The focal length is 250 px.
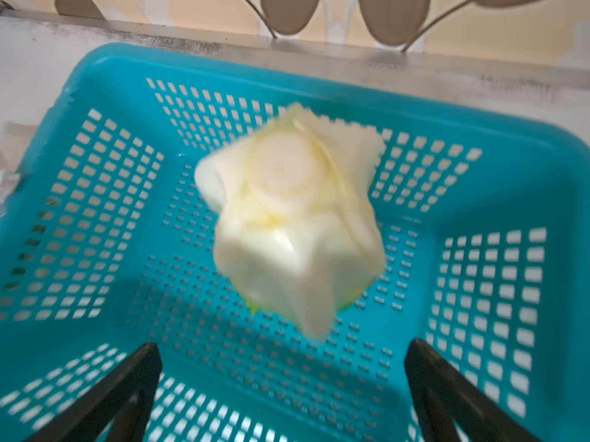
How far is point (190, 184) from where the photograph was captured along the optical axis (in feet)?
0.866

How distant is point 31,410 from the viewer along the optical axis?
155mm

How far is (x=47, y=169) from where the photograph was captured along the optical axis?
0.176 meters

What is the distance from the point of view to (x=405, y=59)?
0.292 meters

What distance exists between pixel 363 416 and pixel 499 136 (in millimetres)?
211

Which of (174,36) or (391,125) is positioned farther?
(174,36)

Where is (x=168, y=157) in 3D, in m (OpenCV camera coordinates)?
(-0.142, -0.067, 0.267)

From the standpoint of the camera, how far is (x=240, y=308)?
233 mm

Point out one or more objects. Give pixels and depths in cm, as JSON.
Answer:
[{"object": "teal basket", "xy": [33, 161], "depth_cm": 17.0}]

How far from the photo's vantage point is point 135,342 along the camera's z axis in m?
0.234

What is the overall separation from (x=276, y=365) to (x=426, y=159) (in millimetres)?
197

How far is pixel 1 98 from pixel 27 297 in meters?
0.327

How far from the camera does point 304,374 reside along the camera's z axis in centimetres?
21.8

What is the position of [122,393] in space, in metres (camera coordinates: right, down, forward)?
(-0.054, 0.050, 0.074)

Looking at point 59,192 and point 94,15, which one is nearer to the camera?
point 59,192

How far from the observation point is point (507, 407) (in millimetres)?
138

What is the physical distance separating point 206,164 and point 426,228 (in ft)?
0.662

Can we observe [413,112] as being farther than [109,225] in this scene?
No
